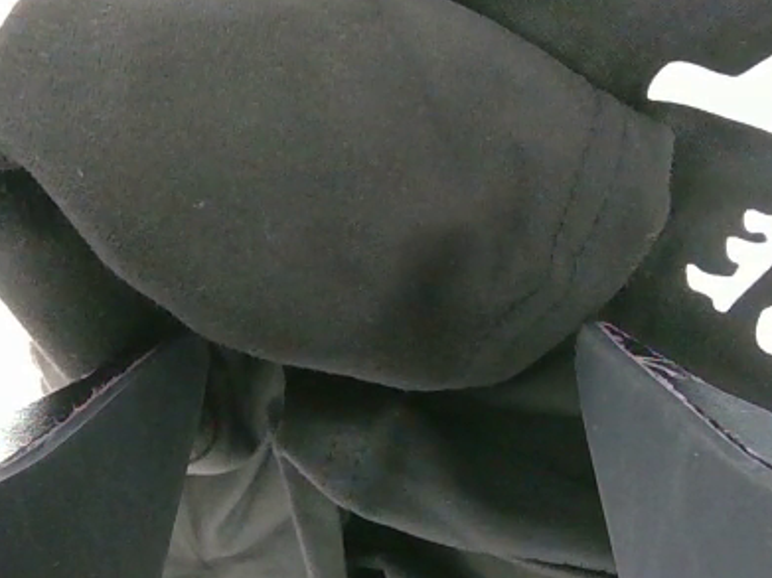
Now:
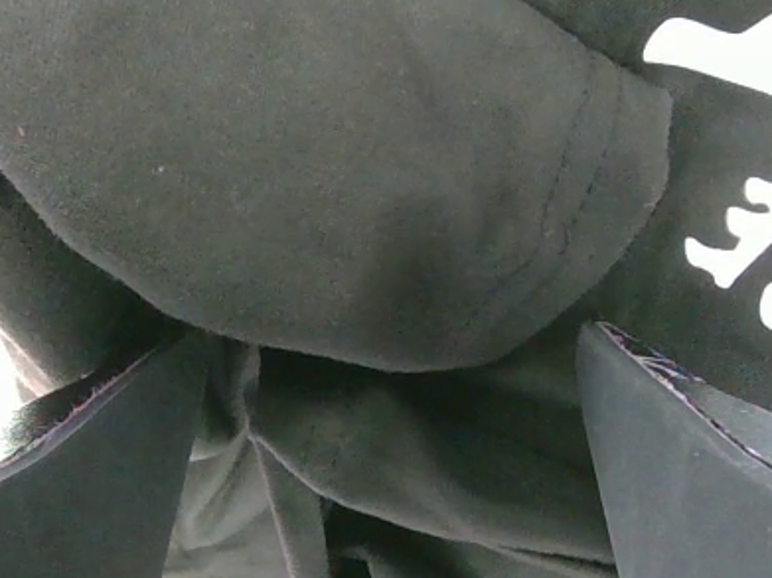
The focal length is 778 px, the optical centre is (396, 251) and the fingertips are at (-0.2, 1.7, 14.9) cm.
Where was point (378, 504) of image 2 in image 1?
[395, 515]
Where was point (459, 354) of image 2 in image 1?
[471, 374]
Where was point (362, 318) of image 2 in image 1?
[382, 340]
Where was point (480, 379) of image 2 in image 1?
[493, 399]
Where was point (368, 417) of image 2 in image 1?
[386, 433]
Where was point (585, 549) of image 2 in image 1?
[594, 559]
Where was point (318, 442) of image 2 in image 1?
[339, 457]
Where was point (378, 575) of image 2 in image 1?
out of view
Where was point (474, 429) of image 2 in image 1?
[489, 445]
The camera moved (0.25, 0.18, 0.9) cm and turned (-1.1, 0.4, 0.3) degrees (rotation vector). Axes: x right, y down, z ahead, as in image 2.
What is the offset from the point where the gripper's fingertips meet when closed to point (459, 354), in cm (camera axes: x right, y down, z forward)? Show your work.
Same point in image 1: (471, 374)
Lens distortion: small
With the camera's turn undone = (471, 374) rotated by (1.1, -0.4, -0.3) degrees = (466, 358)
Parallax in x = 466 − 459 = 7 px, too small to triangulate
Depth ≈ 13.2 cm
Right of the camera = (x − centre x) × depth / focal length = (459 − 396) × 13.2 / 778 = 1.1 cm
Down from the camera = (y − centre y) × depth / focal length = (354 − 251) × 13.2 / 778 = 1.7 cm
From the fingertips = (right, down, depth) − fingertips = (1.1, 1.7, 13.2) − (-0.2, 1.7, 14.9) = (1.3, 0.0, -1.7) cm
Between the fingers? maybe
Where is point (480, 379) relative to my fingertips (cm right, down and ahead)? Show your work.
Same point in image 1: (493, 399)
Lens distortion: small
With the camera's turn undone = (493, 399) rotated by (1.1, -0.4, -0.3) degrees = (488, 383)
Parallax in x = 488 − 480 = 8 px, too small to triangulate
Depth ≈ 14.8 cm
Right of the camera = (x − centre x) × depth / focal length = (480 − 396) × 14.8 / 778 = 1.6 cm
Down from the camera = (y − centre y) × depth / focal length = (379 − 251) × 14.8 / 778 = 2.4 cm
From the fingertips = (right, down, depth) − fingertips = (1.6, 2.4, 14.8) − (-0.2, 1.7, 14.9) = (1.8, 0.7, -0.1) cm
Between the fingers? yes
